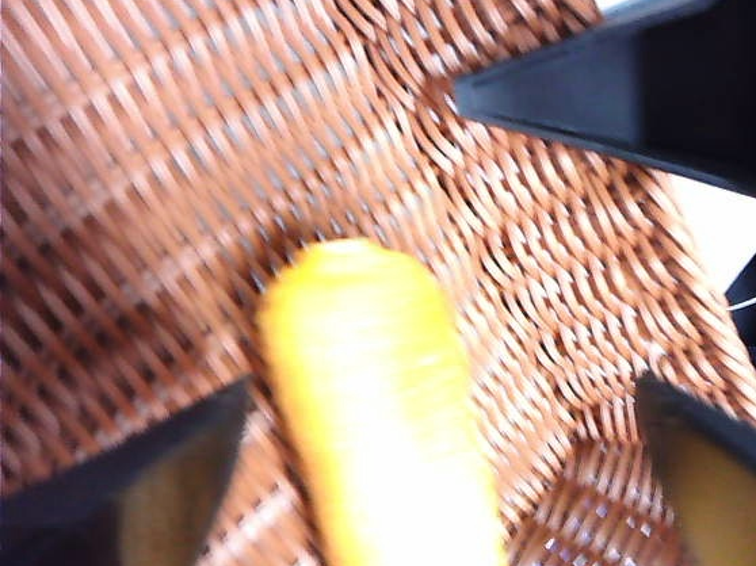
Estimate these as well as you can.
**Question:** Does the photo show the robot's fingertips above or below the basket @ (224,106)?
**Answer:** below

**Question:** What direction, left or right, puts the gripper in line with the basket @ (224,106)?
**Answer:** left

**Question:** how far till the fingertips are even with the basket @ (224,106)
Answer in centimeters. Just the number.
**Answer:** 7.5

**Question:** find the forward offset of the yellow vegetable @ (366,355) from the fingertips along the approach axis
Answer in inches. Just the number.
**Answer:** 1.7

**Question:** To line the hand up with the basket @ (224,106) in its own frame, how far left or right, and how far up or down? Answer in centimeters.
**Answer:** 6.5 to the left, then 5.3 up

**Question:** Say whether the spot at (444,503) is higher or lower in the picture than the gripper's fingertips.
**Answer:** lower

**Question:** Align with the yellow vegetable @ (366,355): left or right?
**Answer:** left

